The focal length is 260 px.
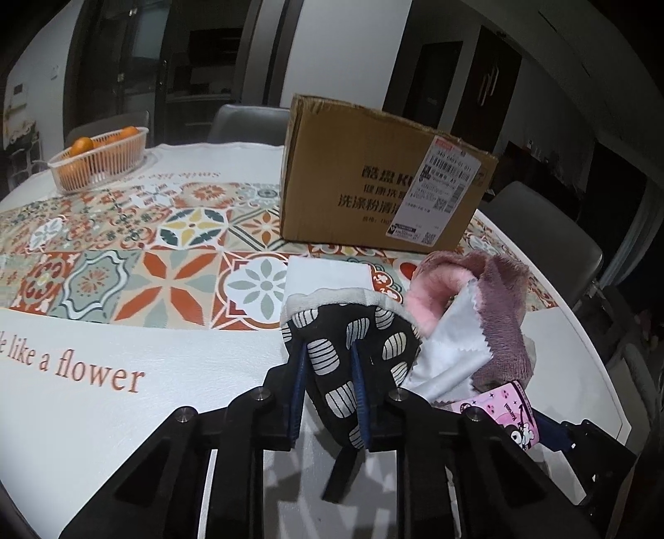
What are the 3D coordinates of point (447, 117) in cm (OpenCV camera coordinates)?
(125.0, -172.7, 205.7)

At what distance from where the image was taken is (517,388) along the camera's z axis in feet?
0.409

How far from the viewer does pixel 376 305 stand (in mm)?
124

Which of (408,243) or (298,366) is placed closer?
(298,366)

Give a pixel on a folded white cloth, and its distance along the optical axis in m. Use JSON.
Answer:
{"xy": [328, 277], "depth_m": 0.233}

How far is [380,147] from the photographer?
8.14 inches

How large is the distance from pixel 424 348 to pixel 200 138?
3516 mm

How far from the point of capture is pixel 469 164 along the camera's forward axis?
0.740 feet

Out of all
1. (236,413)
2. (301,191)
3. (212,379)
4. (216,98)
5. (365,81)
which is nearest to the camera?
(236,413)

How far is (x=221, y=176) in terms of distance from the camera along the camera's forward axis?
0.383 metres

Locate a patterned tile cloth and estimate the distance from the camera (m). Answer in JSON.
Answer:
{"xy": [124, 269], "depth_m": 0.188}

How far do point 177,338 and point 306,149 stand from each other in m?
0.184

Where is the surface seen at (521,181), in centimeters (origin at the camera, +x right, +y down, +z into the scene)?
(236.2, -123.7, 229.8)

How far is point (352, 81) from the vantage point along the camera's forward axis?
109.5 cm

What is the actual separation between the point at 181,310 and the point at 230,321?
0.043 m

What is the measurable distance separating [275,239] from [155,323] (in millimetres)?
154

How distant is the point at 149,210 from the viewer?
0.270m

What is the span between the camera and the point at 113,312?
0.504 ft

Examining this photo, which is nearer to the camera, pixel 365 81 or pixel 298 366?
pixel 298 366

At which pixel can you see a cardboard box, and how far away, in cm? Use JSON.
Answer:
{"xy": [382, 186], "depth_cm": 23.6}
